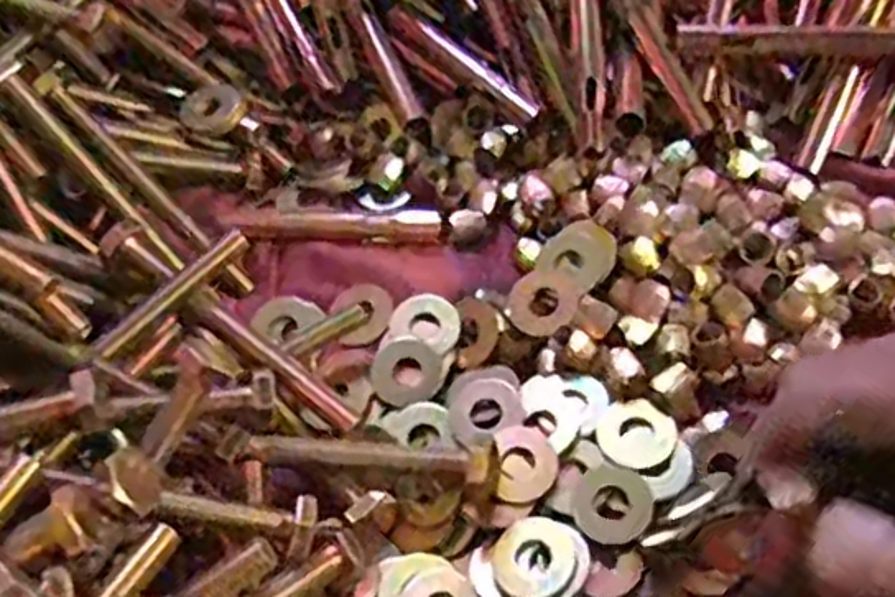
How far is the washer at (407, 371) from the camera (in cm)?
32.5
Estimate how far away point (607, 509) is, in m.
0.290
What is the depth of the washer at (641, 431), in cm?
30.3
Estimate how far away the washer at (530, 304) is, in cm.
33.1
